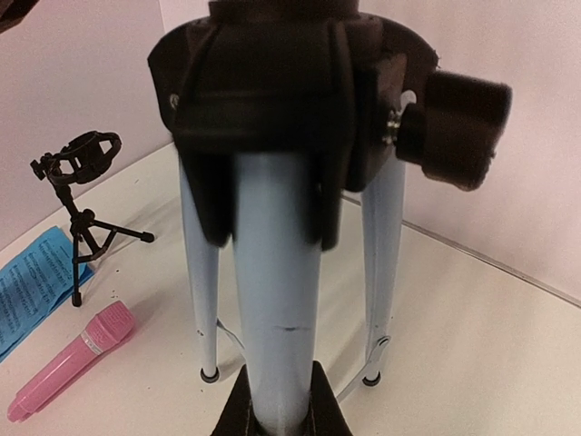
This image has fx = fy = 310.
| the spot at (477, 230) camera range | 40 centimetres. |
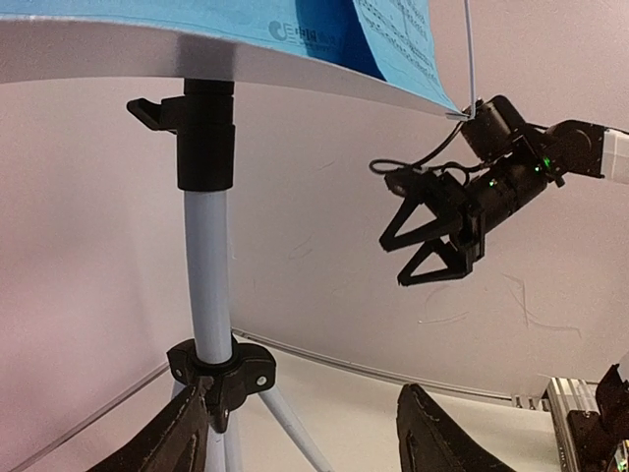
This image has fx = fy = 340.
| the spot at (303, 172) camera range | 60 centimetres. |
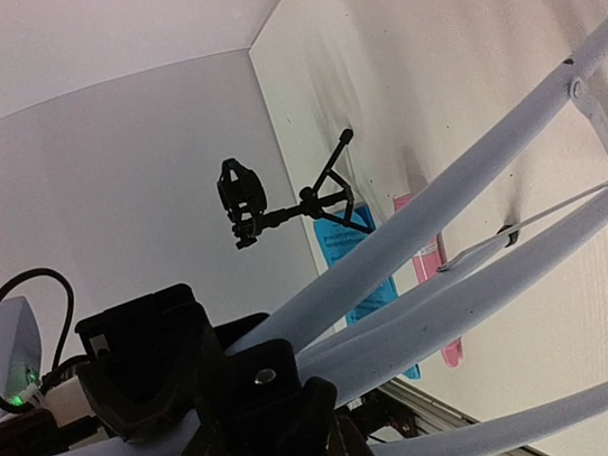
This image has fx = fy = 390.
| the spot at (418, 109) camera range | 41 centimetres. |
